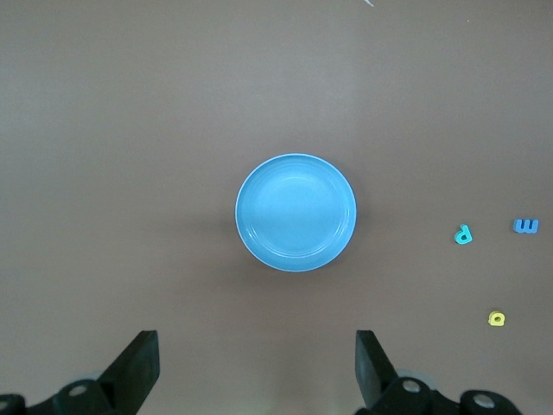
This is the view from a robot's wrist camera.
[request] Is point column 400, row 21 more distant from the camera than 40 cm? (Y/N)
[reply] Y
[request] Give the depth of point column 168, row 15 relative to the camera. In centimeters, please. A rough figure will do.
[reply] 51 cm from the camera.
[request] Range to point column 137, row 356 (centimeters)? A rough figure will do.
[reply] Maybe 13 cm.
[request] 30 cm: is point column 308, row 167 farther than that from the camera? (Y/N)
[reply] Y
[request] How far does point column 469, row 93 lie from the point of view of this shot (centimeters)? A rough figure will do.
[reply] I'd estimate 53 cm.
